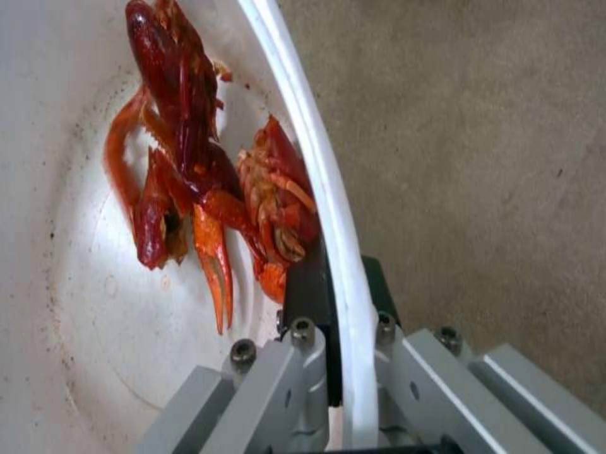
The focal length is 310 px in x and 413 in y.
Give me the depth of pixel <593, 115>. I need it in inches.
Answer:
21.5 inches.
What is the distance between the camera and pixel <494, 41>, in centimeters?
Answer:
57.7 centimeters.
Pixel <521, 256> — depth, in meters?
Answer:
0.623 meters.
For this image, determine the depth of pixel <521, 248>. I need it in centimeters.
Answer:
62.1 centimeters.
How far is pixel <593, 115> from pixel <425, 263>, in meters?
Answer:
0.357 meters.
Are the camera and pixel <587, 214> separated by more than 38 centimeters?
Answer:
Yes.
